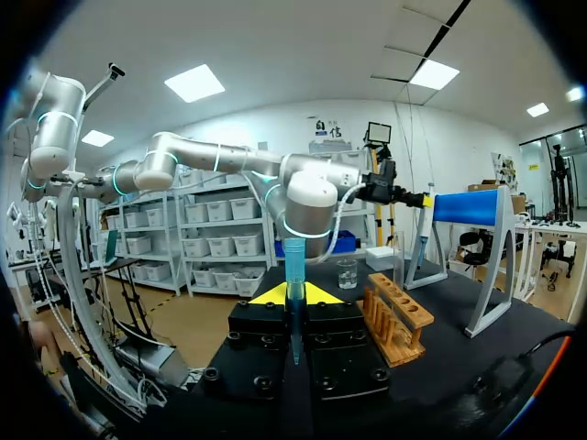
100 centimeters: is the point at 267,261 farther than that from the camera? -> yes
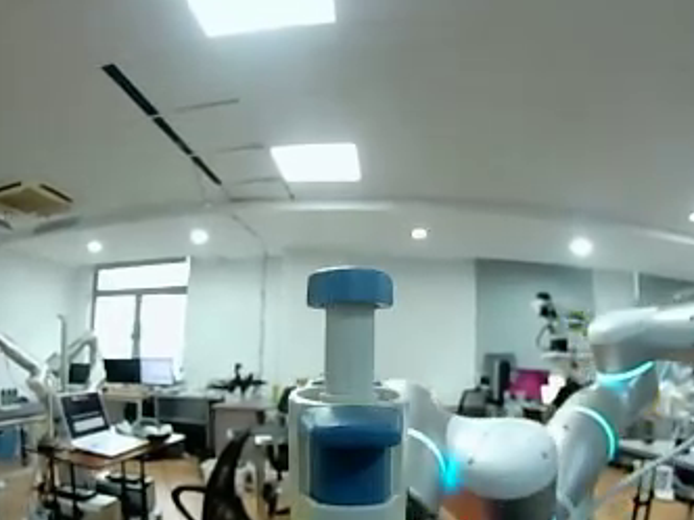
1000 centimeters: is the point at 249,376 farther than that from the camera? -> no
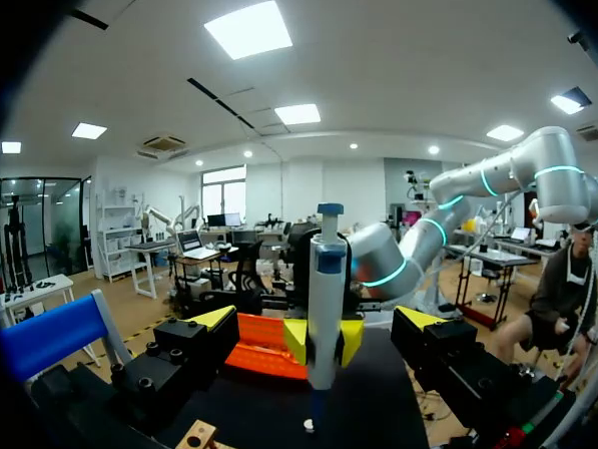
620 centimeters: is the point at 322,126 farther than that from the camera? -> no
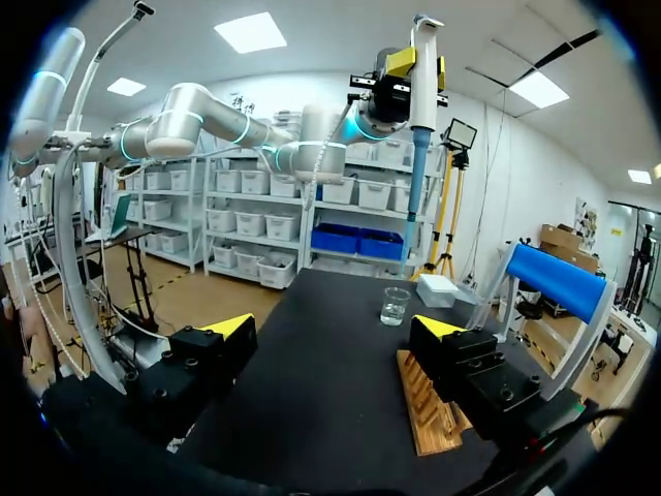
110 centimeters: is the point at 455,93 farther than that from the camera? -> yes
